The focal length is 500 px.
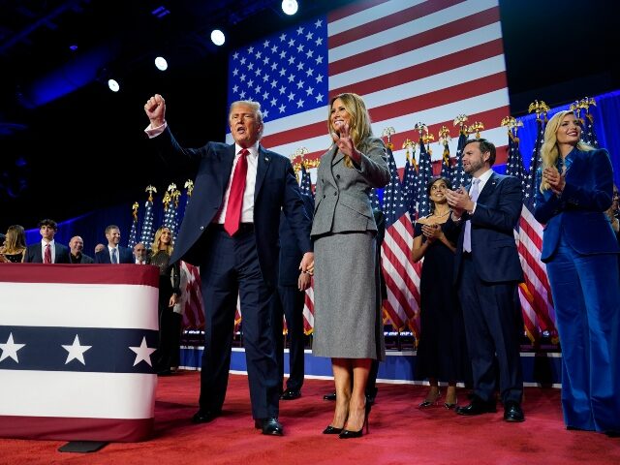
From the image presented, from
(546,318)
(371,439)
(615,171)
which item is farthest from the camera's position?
(615,171)

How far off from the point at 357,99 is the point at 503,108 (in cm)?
512

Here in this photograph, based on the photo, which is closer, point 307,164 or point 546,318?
point 546,318

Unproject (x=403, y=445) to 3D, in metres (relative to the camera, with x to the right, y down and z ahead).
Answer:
(0.37, 0.84, 1.96)

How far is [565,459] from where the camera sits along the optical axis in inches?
67.8

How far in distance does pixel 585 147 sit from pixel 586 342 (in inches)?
38.7

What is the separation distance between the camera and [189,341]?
7402 mm

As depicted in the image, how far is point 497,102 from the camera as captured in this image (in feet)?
22.4

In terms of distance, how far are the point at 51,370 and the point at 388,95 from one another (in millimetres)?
6723

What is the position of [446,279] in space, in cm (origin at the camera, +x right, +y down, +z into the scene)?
(94, 32, 343)

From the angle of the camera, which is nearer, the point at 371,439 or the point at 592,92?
the point at 371,439

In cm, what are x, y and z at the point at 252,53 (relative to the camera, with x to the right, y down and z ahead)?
(-107, -333, 927)

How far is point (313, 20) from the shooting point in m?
8.66

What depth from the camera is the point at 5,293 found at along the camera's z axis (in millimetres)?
2057

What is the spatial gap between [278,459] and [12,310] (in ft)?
4.12

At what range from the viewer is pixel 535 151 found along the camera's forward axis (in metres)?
6.54

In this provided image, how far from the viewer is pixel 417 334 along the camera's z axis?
4.87 meters

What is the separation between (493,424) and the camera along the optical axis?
247cm

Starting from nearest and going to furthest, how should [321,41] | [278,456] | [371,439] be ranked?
[278,456] < [371,439] < [321,41]

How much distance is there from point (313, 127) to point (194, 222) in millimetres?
6063

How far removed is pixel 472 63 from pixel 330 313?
6001 millimetres

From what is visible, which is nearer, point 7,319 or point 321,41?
point 7,319

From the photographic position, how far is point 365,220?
2.22 m
